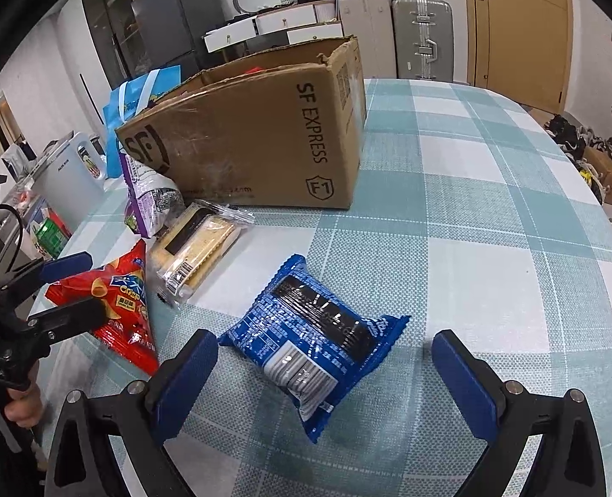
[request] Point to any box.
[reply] column 248, row 136
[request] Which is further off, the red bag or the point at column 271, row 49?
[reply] point at column 271, row 49
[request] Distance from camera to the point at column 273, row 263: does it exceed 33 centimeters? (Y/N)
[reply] N.
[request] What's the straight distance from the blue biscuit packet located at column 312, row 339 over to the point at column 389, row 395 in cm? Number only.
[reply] 5.0
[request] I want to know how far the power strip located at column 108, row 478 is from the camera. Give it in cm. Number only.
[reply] Not in frame.
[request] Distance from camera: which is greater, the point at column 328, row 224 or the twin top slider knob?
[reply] Not in this picture.
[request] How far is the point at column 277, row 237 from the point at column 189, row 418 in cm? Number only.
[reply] 14.0
